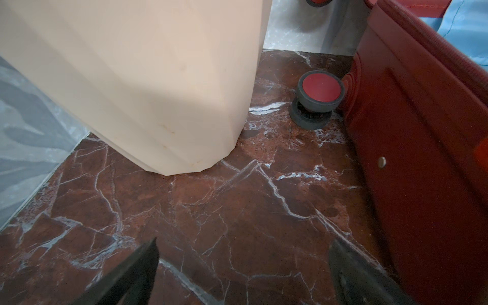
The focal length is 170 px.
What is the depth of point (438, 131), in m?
0.099
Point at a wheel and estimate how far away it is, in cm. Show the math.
Location: (310, 121)
Endpoints: (290, 109), (327, 124)
Apparent size = sqrt((327 - 290)**2 + (124 - 109)**2) = 40 px
Actual size ~ 5.1 cm
Depth = focal length * actual size / apparent size = 170 * 5.1 / 40 = 21.7 cm
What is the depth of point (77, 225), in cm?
15.9
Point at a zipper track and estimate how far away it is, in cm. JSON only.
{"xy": [441, 49], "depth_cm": 10.0}
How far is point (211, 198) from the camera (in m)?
0.176
